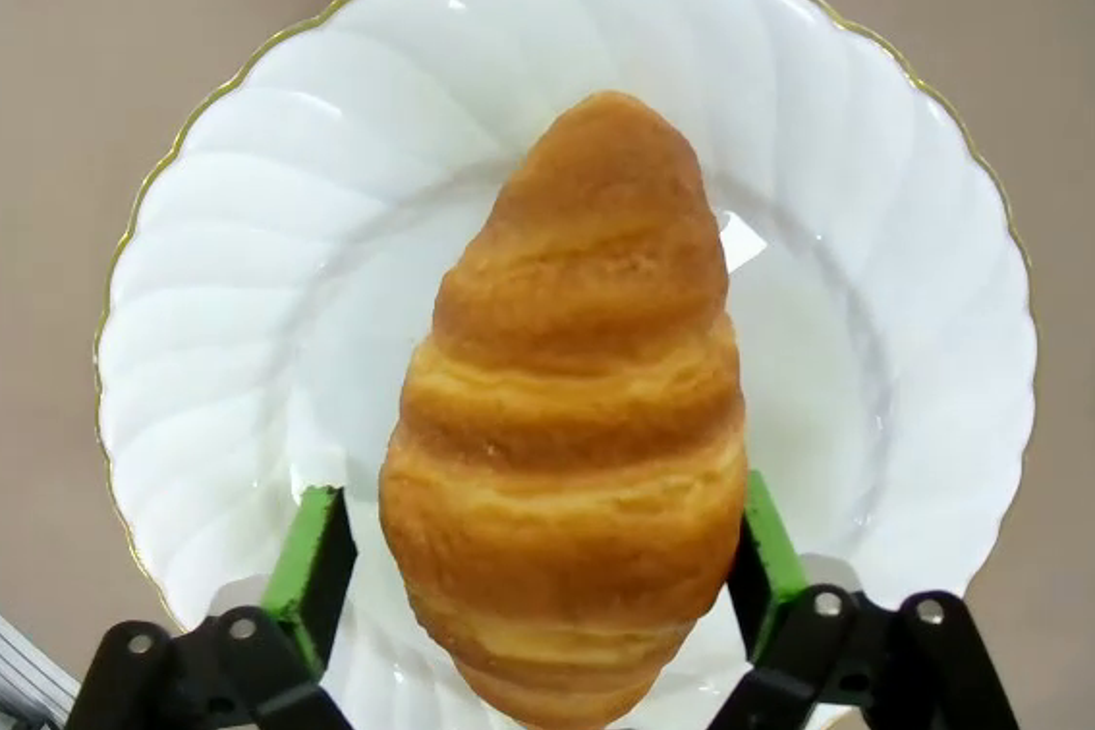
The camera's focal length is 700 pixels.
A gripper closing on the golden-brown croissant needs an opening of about 6.1cm.
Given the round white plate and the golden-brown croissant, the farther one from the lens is the round white plate.
